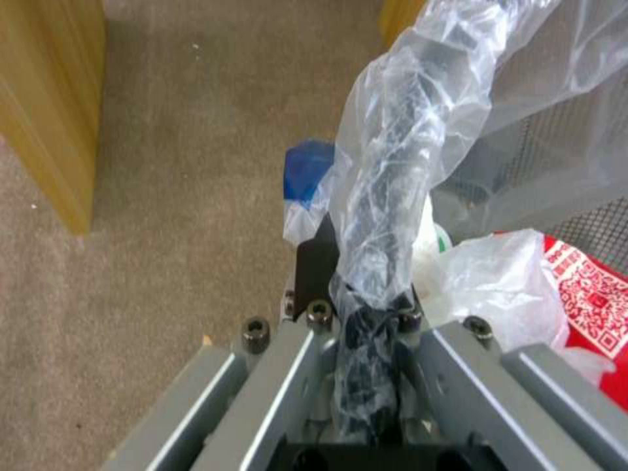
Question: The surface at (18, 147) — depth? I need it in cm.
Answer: around 37 centimetres

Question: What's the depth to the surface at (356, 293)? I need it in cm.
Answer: around 10 centimetres

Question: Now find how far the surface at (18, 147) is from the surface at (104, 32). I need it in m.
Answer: around 0.39 metres

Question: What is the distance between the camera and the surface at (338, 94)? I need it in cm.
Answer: around 76 centimetres

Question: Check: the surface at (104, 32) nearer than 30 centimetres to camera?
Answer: no

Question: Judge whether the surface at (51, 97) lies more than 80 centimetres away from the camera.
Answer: no

